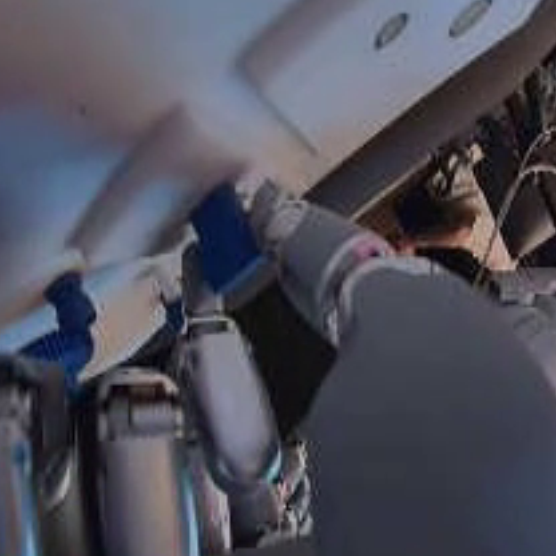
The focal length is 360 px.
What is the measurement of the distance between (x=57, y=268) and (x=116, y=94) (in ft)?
0.198

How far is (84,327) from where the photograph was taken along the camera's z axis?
0.117 meters

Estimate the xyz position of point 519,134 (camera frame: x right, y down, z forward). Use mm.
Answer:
(459, -233, 590)

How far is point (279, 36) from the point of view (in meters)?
0.086

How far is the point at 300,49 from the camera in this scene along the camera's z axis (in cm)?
8.8

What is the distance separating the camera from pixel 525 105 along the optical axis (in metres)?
0.563

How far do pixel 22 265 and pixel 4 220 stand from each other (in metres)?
0.023

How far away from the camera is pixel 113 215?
0.098 meters

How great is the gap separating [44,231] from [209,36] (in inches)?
2.32

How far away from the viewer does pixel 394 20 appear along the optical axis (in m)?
0.097

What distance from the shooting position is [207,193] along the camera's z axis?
0.133 m

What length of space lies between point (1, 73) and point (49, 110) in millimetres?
14

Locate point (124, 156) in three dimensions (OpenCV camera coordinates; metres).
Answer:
(-0.040, -0.026, 0.089)

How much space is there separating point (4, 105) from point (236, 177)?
9.8cm

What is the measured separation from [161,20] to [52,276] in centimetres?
8.0

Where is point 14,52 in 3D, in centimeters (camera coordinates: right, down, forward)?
(-4.1, -3.0, 4.5)

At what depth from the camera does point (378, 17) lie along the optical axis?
91 mm

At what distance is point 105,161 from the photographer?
8.5cm
